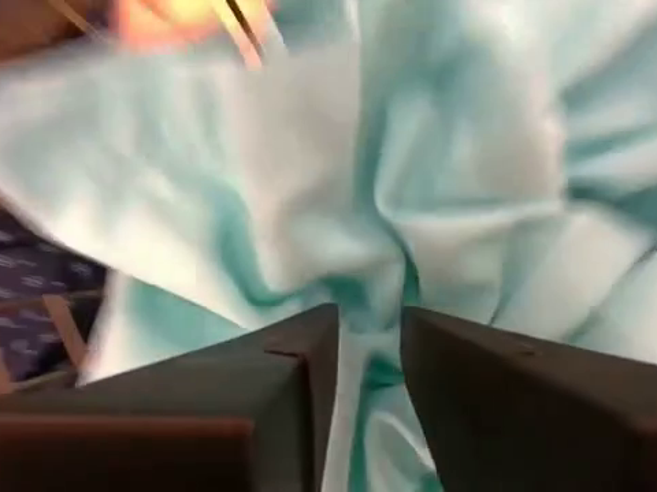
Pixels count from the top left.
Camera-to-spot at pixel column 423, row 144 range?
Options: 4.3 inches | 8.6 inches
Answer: 4.3 inches
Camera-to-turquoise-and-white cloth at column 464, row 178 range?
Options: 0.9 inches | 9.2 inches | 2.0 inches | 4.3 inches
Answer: 4.3 inches
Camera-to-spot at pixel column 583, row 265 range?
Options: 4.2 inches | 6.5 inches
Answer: 4.2 inches
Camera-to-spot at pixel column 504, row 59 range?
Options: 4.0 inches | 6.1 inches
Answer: 4.0 inches
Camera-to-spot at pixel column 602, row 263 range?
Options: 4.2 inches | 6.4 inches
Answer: 4.2 inches
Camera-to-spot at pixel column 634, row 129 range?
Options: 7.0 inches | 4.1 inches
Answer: 4.1 inches
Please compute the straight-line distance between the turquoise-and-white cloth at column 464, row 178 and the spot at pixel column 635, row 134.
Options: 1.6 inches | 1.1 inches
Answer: 1.6 inches
